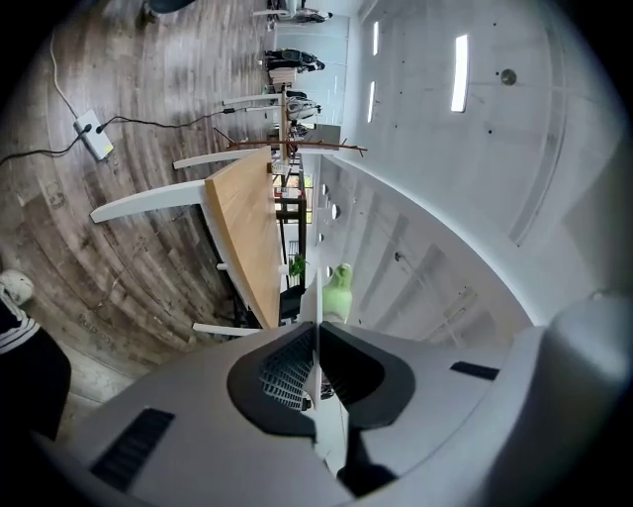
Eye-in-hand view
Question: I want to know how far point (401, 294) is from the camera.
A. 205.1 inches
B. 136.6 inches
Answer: B

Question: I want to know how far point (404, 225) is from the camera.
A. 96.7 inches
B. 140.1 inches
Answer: B

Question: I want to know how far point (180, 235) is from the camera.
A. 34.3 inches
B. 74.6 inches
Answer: A

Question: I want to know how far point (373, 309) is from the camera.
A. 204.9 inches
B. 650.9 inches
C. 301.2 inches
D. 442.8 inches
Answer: A

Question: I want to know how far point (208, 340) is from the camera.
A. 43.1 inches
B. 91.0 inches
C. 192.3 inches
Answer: A

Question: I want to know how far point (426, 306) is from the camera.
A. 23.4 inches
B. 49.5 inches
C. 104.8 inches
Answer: C

